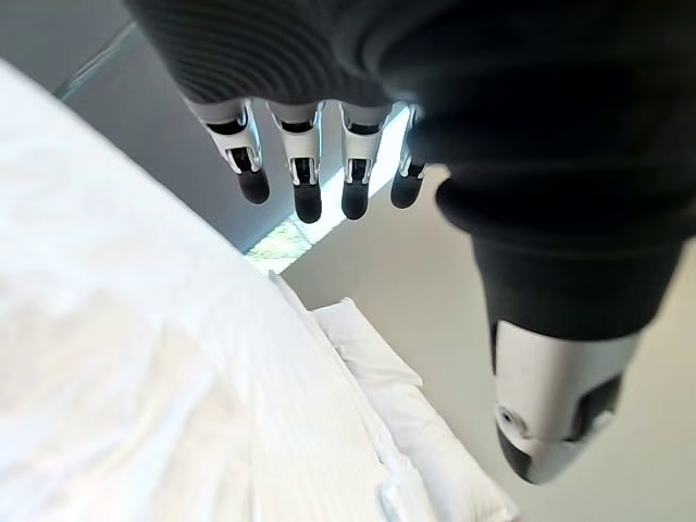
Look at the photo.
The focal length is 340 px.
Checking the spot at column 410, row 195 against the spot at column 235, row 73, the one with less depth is the spot at column 235, row 73.
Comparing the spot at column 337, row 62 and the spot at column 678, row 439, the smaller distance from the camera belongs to the spot at column 337, row 62.
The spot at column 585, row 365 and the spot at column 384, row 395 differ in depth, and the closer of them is the spot at column 585, row 365.
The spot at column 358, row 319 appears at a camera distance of 141.3 cm.
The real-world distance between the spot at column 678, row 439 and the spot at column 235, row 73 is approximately 143.4 cm.
